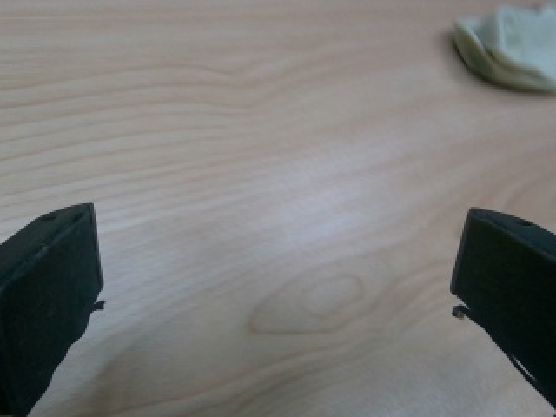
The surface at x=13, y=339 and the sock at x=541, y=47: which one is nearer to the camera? the surface at x=13, y=339
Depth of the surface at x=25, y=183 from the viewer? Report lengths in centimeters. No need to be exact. 13 cm
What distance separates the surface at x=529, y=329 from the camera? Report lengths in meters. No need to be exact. 0.08 m
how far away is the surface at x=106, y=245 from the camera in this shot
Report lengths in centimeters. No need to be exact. 12 cm
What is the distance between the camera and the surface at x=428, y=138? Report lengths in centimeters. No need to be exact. 20 cm
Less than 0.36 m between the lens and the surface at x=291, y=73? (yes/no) yes
